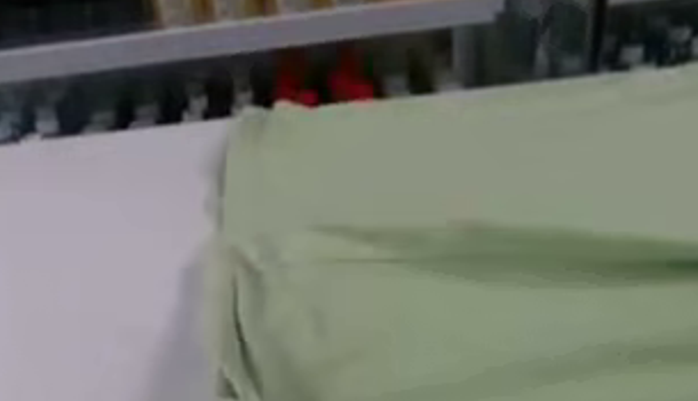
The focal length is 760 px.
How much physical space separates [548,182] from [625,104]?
101 mm

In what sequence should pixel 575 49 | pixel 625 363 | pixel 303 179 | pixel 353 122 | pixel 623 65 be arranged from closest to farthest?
pixel 625 363 → pixel 303 179 → pixel 353 122 → pixel 575 49 → pixel 623 65

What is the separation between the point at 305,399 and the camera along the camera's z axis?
0.252 metres

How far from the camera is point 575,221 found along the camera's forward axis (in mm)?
334

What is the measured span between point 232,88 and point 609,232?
925 mm

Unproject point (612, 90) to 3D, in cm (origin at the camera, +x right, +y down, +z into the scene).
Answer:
(14.4, -6.0, 45.7)

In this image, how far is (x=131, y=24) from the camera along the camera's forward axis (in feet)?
3.098

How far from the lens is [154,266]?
1.046 ft

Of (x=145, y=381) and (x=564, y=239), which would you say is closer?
(x=145, y=381)

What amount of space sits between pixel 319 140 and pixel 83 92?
86.6 centimetres

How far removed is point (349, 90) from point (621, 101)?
623 millimetres

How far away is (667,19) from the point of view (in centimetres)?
122.3

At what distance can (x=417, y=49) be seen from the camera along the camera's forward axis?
120.8 cm

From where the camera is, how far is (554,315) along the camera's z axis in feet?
0.906

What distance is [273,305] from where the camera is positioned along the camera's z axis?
28.4 centimetres

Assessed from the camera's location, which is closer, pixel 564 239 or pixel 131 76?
pixel 564 239

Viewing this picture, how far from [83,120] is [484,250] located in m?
0.928

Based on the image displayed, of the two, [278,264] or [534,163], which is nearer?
[278,264]

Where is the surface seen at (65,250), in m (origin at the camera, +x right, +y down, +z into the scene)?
(-0.131, 0.023, 0.333)

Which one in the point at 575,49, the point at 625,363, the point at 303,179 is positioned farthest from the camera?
the point at 575,49

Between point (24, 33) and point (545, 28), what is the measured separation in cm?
63.2

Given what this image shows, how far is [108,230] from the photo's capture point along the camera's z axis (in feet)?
1.136

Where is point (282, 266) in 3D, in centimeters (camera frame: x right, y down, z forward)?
(-2.8, 2.7, 30.8)
